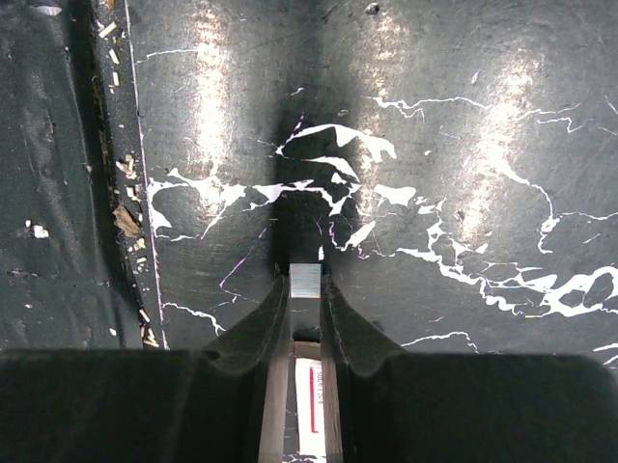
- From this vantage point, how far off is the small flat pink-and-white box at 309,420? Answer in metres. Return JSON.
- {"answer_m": 0.174}
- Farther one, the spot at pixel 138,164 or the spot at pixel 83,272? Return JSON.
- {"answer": "spot at pixel 83,272"}
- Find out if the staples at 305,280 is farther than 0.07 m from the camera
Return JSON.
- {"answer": true}
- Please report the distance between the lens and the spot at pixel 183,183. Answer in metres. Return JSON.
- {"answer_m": 0.132}
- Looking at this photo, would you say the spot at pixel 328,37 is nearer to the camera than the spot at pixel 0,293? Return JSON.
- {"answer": true}
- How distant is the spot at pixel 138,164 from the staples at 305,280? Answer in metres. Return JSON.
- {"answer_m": 0.074}
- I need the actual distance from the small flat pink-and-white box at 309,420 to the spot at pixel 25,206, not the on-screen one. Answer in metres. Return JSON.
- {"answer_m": 0.146}
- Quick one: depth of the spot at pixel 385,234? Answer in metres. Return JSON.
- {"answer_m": 0.142}
